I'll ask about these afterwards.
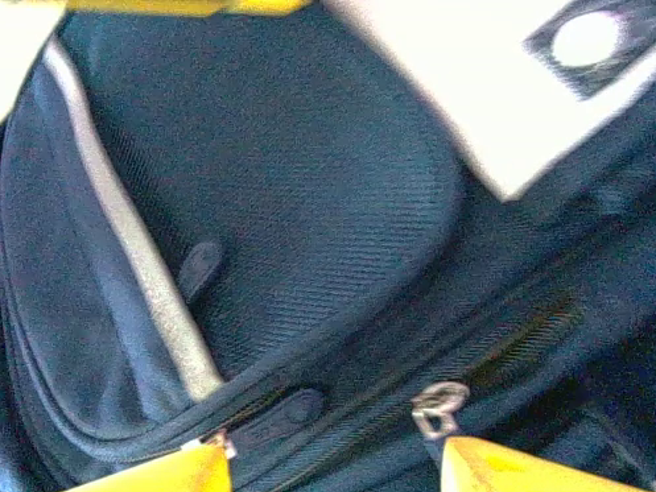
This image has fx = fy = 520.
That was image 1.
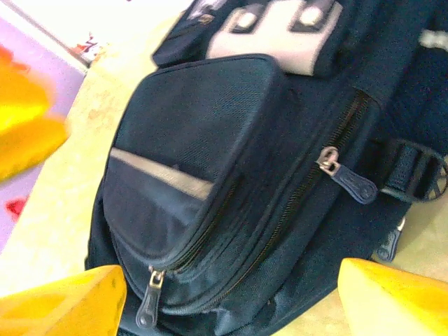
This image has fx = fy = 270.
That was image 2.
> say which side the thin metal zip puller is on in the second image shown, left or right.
Right.
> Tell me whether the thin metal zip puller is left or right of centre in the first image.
Right.
